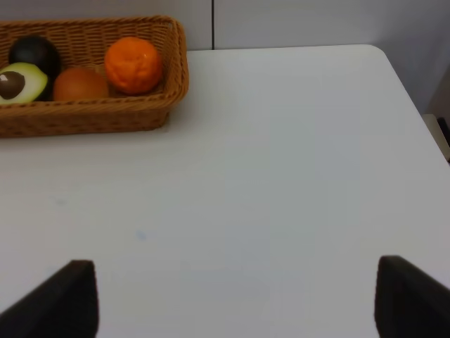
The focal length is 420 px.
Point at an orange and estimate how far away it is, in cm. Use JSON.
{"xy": [133, 61], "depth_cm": 53.3}
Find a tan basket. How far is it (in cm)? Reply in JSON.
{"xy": [81, 41], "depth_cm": 59.6}
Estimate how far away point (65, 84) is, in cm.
50.1
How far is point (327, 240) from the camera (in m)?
0.437
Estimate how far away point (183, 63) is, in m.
0.533
